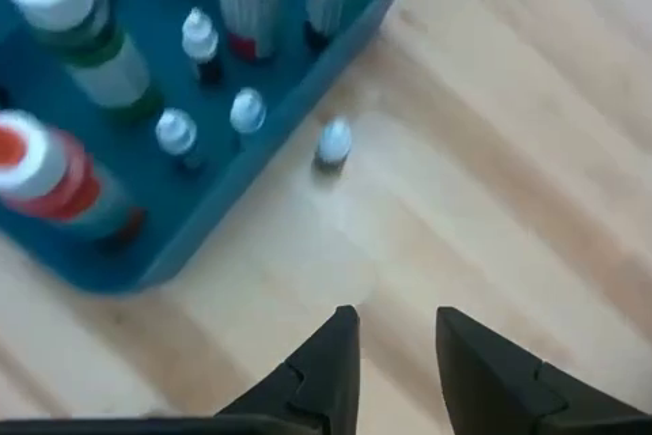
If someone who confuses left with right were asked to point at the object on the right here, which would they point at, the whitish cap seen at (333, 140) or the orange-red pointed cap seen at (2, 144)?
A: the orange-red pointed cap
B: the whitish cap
A
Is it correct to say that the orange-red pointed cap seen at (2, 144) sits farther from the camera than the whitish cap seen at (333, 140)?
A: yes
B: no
B
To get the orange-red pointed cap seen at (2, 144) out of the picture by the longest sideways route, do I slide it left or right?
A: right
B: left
A
